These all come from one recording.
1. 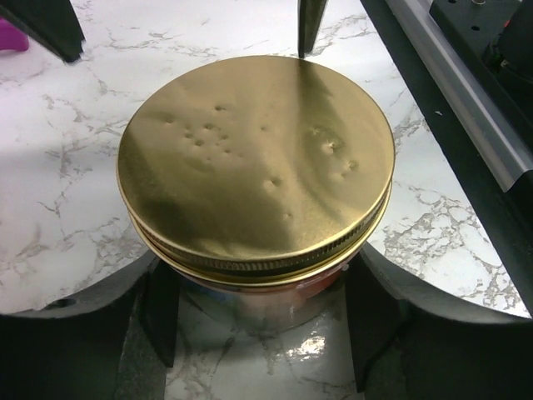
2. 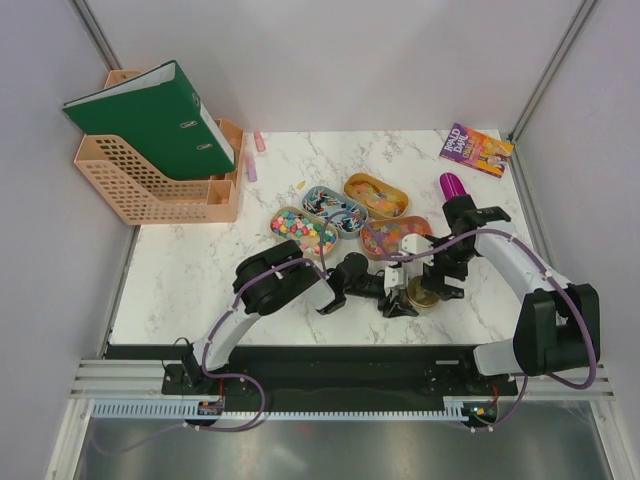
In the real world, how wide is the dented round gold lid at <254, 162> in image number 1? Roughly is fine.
approximately 8cm
